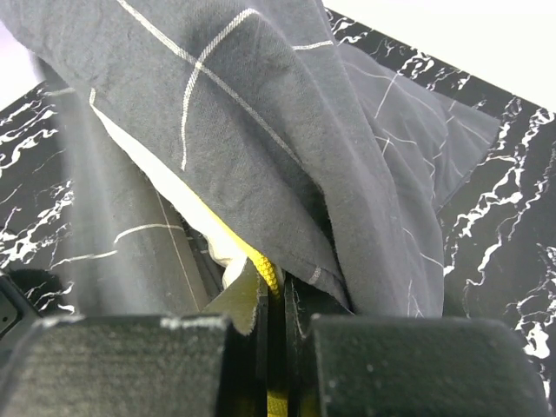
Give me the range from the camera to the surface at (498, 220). about 45.9 centimetres
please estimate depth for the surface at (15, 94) about 59.1 centimetres
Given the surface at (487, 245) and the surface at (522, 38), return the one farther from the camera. the surface at (522, 38)
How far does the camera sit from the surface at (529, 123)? about 52.8 centimetres
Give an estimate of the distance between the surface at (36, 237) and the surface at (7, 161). about 15.7 centimetres
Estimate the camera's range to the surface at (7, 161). about 52.8 centimetres
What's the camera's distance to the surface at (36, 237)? about 47.0 centimetres
